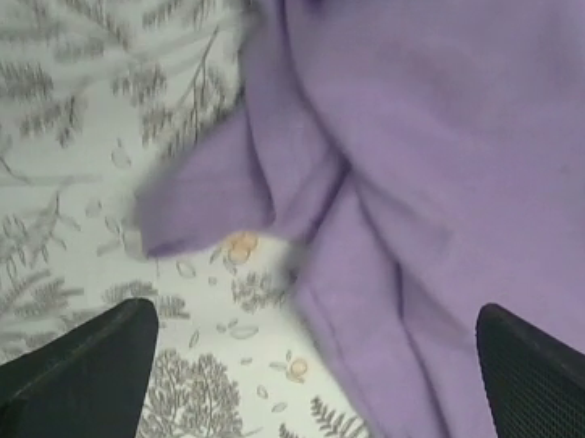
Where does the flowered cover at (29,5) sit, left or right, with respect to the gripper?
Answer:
Left
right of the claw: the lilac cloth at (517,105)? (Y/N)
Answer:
Y
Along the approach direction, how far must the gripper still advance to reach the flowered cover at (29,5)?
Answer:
104 millimeters
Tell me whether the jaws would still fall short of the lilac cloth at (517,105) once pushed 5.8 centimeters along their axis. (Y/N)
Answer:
Y
